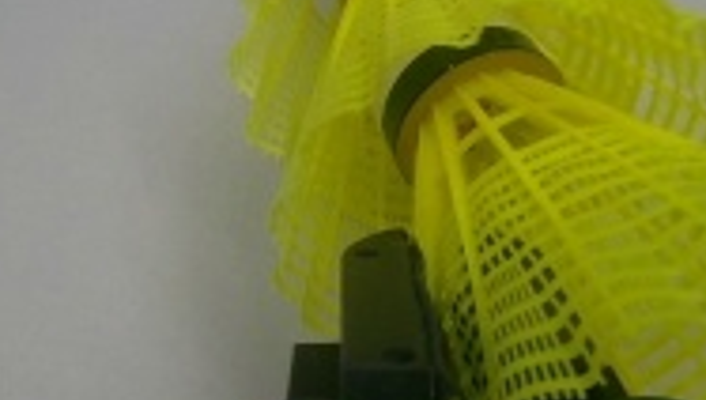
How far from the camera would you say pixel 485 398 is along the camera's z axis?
0.075 metres

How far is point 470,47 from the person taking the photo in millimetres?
93

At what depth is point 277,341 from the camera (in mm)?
126

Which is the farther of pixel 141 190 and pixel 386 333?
pixel 141 190

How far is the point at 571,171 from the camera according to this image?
0.085 m

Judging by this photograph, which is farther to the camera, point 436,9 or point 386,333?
point 436,9

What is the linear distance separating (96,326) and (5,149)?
4.0 cm

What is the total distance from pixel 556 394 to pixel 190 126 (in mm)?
95

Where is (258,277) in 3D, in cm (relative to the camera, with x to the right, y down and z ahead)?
(-1.5, 1.3, 13.3)

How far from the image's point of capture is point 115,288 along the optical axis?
0.131 metres

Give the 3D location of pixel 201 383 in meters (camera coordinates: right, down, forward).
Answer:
(-0.023, 0.028, 0.123)

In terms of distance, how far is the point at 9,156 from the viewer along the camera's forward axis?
14.4 centimetres

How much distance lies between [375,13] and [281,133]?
0.131 ft

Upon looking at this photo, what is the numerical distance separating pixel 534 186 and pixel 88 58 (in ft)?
0.342

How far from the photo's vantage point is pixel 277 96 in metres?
0.140

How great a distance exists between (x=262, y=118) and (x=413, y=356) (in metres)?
0.080

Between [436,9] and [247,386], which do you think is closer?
[436,9]

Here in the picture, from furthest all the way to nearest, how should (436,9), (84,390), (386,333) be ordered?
1. (84,390)
2. (436,9)
3. (386,333)

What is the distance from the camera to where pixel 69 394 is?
0.121 meters

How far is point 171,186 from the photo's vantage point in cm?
14.2

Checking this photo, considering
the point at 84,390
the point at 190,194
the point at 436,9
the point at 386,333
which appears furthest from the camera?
the point at 190,194

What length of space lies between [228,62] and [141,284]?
0.049 meters

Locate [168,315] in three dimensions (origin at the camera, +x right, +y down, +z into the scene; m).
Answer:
(-0.029, 0.018, 0.129)
